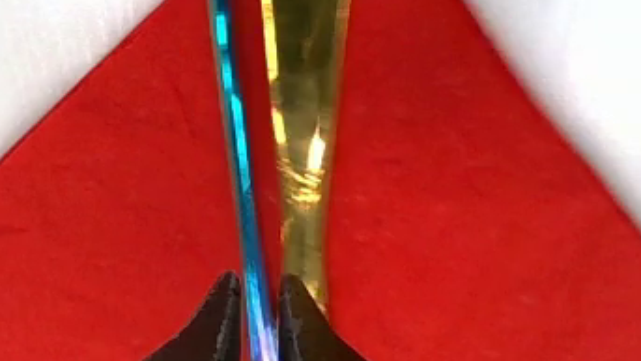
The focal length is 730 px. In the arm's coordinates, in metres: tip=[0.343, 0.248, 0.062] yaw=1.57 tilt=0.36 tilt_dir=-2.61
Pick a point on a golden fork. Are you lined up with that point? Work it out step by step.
Golden fork: pixel (307, 30)
Spot straight below the gripper: (295, 171)
Gap right in the picture ≈ 0.002 m
Gap up in the picture ≈ 0.038 m
Picture right, in the arm's axes = (cos(yaw), sin(yaw)) = (cos(1.57), sin(1.57)) = (0.001, 1.000)
Picture up, in the arm's axes = (-sin(yaw), cos(yaw)) = (-1.000, 0.001)
Move = gap right * picture right + gap up * picture up = 0.002 * (0.001, 1.000) + 0.038 * (-1.000, 0.001) = (-0.038, 0.002) m
Goal = tip + move = (0.343, 0.248) + (-0.038, 0.002) = (0.305, 0.250) m
Length of the move = sqrt((-0.038)^2 + 0.002^2) = 0.038 m
Lined up (within 0.02 m)? 0.038 >= 0.02, so no
